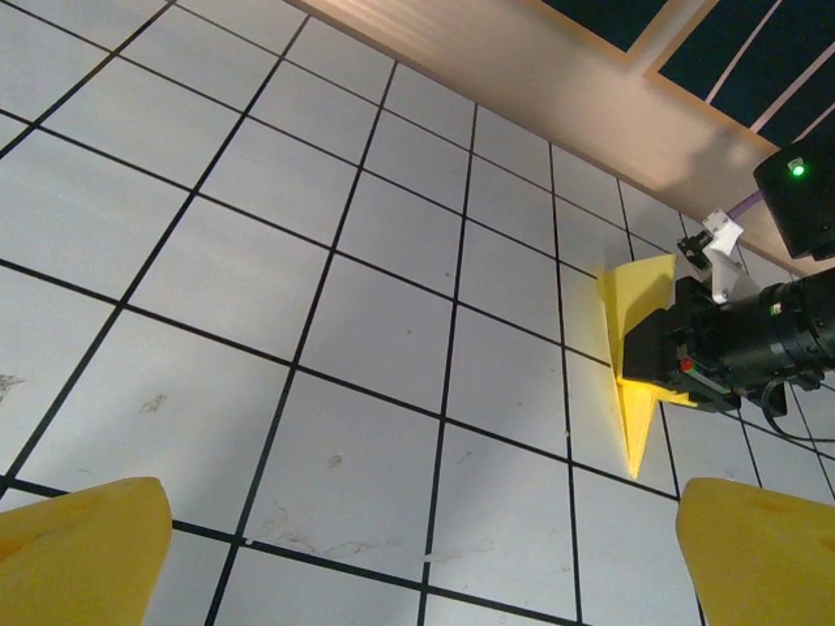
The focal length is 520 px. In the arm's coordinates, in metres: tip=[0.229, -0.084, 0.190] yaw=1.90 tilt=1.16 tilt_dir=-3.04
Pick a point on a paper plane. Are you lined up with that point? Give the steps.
Paper plane: at (636, 417)
Spot straight below the gripper: (235, 618)
Gap right in the picture: about 0.266 m
Gap up in the picture: about 0.144 m
Picture right, in the arm's axes = (cos(yaw), sin(yaw)) = (cos(1.90), sin(1.90)) = (-0.323, 0.946)
Picture up, in the arm's axes = (-sin(yaw), cos(yaw)) = (-0.946, -0.323)
Move = gap right * picture right + gap up * picture up = 0.266 * (-0.323, 0.946) + 0.144 * (-0.946, -0.323) = (-0.222, 0.205) m
Goal = tip + move = (0.229, -0.084) + (-0.222, 0.205) = (0.007, 0.121) m
Length of the move = sqrt((-0.222)^2 + 0.205^2) = 0.302 m
Lined up (within 0.02 m)? 0.302 >= 0.02, so no
